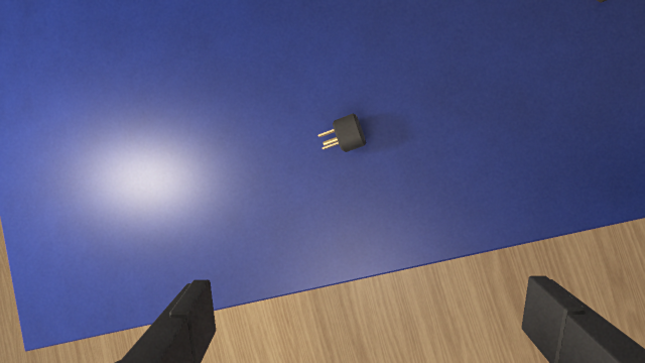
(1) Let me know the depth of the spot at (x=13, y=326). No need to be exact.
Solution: Roughly 134cm from the viewpoint.
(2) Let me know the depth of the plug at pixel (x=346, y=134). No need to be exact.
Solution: Roughly 30cm from the viewpoint.
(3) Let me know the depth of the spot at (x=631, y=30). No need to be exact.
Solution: Roughly 27cm from the viewpoint.
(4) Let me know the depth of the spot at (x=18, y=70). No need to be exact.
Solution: Roughly 44cm from the viewpoint.
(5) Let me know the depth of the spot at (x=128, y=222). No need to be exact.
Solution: Roughly 39cm from the viewpoint.
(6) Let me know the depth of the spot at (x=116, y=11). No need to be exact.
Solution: Roughly 40cm from the viewpoint.
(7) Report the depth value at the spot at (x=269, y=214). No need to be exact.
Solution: I'd estimate 35cm.
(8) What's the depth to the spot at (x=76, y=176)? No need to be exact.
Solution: It's about 41cm away.
